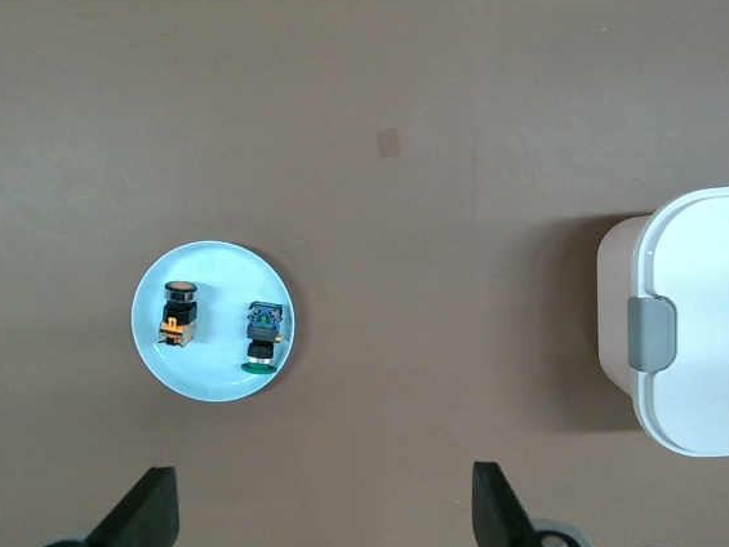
the white lidded box near (705,321) depth: 16.7 inches.
distance the white lidded box near (705,321) to the spot at (672,214): 3.8 inches.
depth of the spot at (523,22): 21.6 inches.
estimated depth of the orange switch near (178,315): 21.4 inches.
real distance the light blue plate near (216,373) to the orange switch near (178,315): 3.5 inches.
the spot at (349,29) → the spot at (387,252) length: 9.7 inches.
more remote of the spot at (604,78) and the spot at (672,214): The spot at (604,78).
